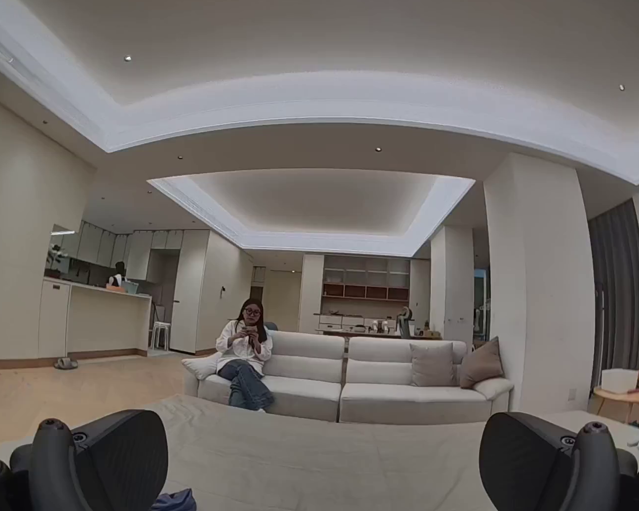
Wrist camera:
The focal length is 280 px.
So how far away from us is the surface at (219, 232) in this picture (feet)? Answer in JSON.
Answer:
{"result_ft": 16.9}
From where this photo was taken, how far away is the surface at (450, 343) (feet)? Answer in JSON.
Answer:
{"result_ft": 7.7}
how much further is the surface at (216, 413) than the surface at (268, 478) from the cam
Use feet. Answer in JSON.
Answer:
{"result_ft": 1.4}
The surface at (447, 430) or the surface at (186, 118): which one is nearer the camera? Answer in JSON.
Answer:
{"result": "surface at (447, 430)"}
distance from camera to the surface at (232, 80) (feet)? Answer in JSON.
Answer:
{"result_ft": 6.7}
